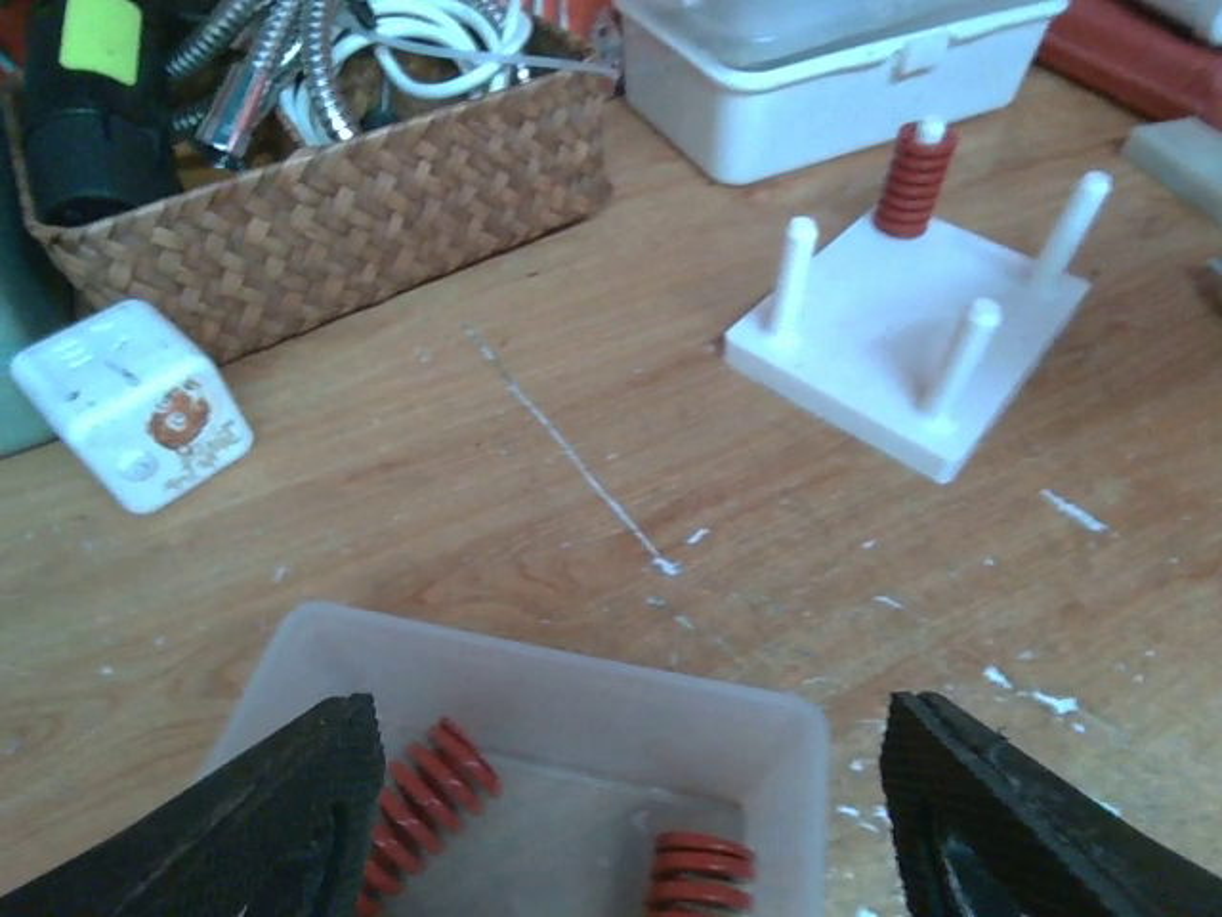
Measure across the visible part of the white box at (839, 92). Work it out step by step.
True size ≈ 26.9 cm
Opposite edges: (627, 92), (1014, 92)
Size in the image = 1014 − 627 = 387 px
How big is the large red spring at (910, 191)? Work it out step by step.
True size ≈ 5.7 cm
Opposite edges: (895, 237), (933, 125)
Size in the image = √((933 − 895)² + (237 − 125)²) = 118 px
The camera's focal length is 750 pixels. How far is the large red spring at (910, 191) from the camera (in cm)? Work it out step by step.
Distance = focal length × true size / size in the image = 750 × 5.7 / 118 = 36.2 cm
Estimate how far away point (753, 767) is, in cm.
21.0
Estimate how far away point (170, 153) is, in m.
0.316
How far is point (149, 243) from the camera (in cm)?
30.0
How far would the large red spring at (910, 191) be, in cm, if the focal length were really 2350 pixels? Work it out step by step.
Distance = focal length × true size / size in the image = 2350 × 5.7 / 118 = 113.5 cm
